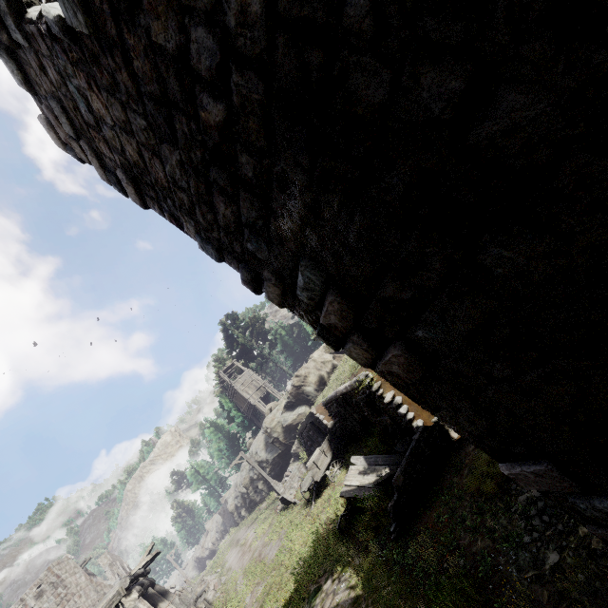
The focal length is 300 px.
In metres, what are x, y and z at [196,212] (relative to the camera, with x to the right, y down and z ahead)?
(-1.38, -1.17, 3.88)

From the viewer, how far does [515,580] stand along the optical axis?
464 cm

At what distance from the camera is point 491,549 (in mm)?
5332

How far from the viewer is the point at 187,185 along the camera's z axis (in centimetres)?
356

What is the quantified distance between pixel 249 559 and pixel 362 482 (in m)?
13.3

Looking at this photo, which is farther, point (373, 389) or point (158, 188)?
point (373, 389)

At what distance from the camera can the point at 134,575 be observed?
11.8 m

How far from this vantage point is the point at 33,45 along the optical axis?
364cm

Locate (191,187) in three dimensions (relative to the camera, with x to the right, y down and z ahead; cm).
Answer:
(-131, -135, 354)

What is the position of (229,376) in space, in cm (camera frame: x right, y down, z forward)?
(-1022, 996, 4166)

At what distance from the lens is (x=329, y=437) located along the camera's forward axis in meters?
17.2

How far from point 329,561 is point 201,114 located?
12004mm

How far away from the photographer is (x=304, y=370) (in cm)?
2897

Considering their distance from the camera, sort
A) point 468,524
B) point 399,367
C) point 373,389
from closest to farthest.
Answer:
1. point 399,367
2. point 468,524
3. point 373,389

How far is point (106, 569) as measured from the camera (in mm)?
27297

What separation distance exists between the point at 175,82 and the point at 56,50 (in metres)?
2.13

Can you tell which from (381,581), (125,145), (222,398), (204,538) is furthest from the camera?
(204,538)

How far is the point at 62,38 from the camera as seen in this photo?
121 inches

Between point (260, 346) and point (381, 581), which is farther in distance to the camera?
point (260, 346)

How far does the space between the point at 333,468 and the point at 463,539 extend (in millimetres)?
10577

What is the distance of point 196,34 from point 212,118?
1.78 ft

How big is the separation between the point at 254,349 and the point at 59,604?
29869 millimetres

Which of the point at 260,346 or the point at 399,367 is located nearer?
the point at 399,367
